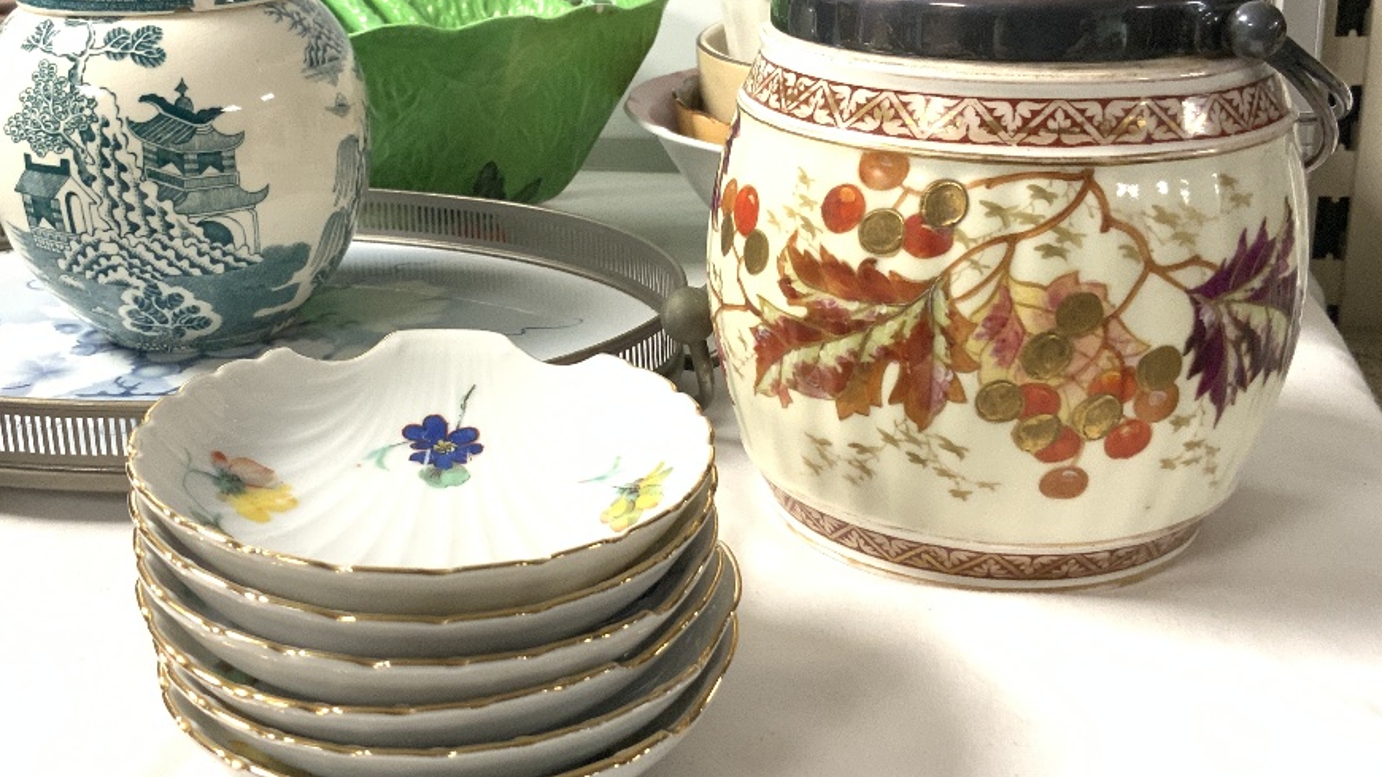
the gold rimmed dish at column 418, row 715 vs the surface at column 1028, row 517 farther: The surface at column 1028, row 517
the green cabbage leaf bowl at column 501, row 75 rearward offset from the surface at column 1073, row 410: 10.7 inches
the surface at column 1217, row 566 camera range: 25.0 inches
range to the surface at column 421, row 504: 23.8 inches
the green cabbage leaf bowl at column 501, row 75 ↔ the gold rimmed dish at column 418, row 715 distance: 15.3 inches
